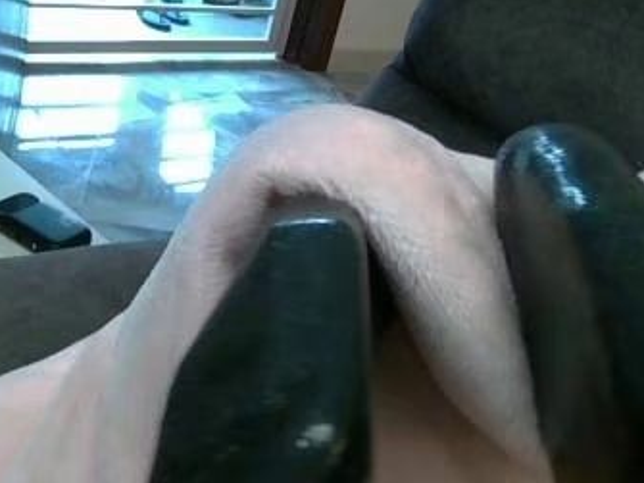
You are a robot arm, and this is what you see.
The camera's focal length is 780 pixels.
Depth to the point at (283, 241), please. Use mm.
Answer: approximately 72 millimeters
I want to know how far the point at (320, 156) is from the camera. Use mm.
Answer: approximately 86 millimeters
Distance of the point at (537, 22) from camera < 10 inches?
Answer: no
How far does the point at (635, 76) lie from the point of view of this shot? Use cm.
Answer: approximately 49 centimeters
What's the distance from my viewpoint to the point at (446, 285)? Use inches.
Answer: approximately 3 inches
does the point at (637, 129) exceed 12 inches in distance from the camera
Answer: yes
